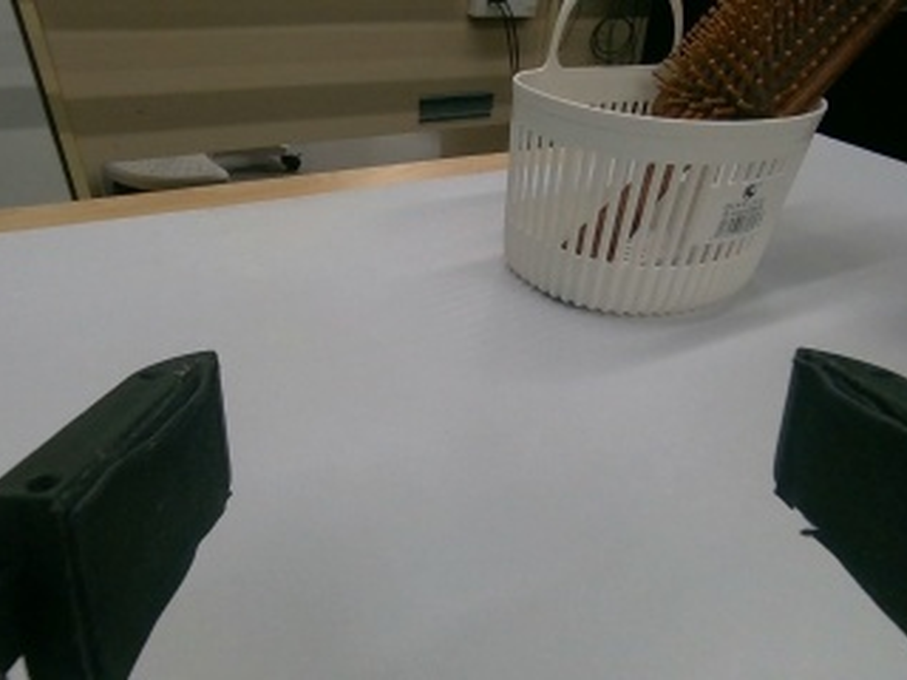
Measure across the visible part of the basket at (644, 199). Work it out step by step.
Physical size ≈ 13.8 cm
Opposite edges: (512, 128), (769, 233)
Size in pixels = sqrt((769 - 512)^2 + (233 - 128)^2) = 278 px
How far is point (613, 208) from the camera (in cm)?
28.0
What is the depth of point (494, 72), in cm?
155.6
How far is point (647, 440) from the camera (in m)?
0.24
